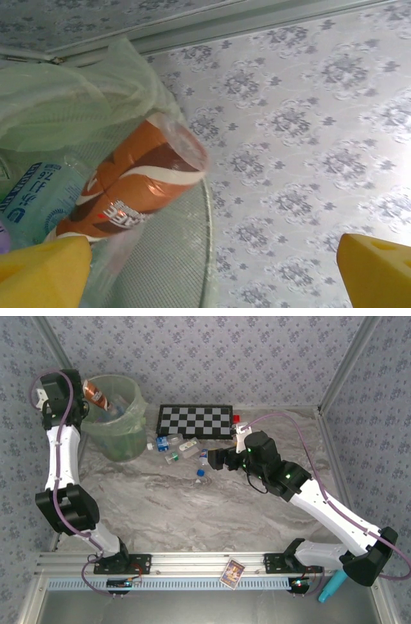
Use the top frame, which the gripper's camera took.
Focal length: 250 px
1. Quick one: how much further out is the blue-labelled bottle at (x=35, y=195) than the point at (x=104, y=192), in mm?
The front-to-back separation from the point at (x=104, y=192) back to the blue-labelled bottle at (x=35, y=195) is 72 mm.
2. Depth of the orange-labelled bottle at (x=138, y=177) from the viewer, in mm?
The camera is separated from the orange-labelled bottle at (x=138, y=177) by 162 mm.
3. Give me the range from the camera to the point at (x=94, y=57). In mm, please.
Measured from the camera, the point at (x=94, y=57) is 421 mm away.
